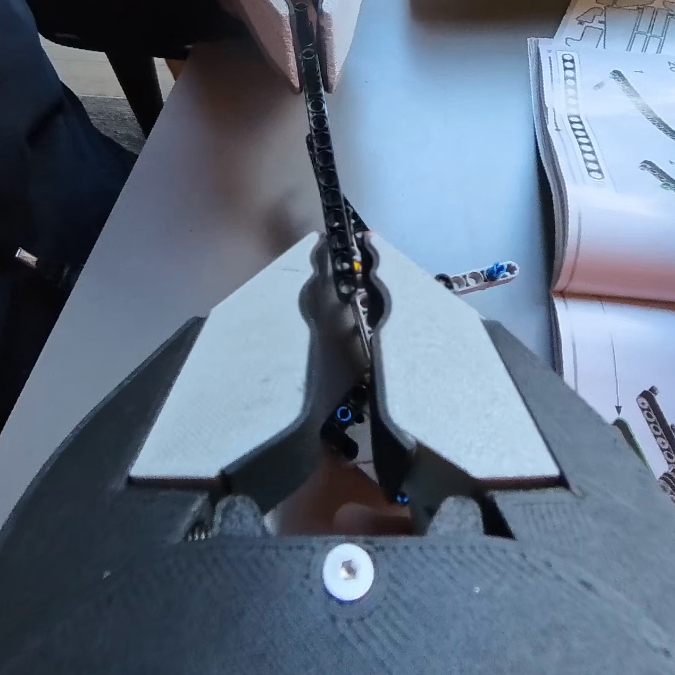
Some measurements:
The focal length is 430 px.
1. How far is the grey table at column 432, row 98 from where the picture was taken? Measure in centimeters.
25.1 cm
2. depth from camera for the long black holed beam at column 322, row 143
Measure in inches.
5.8 in
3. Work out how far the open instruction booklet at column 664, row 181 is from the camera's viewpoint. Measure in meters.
0.195 m
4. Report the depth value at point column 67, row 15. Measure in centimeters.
30.8 cm
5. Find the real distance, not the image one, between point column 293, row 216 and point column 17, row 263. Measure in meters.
0.184 m
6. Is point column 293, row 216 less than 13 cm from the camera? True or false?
false
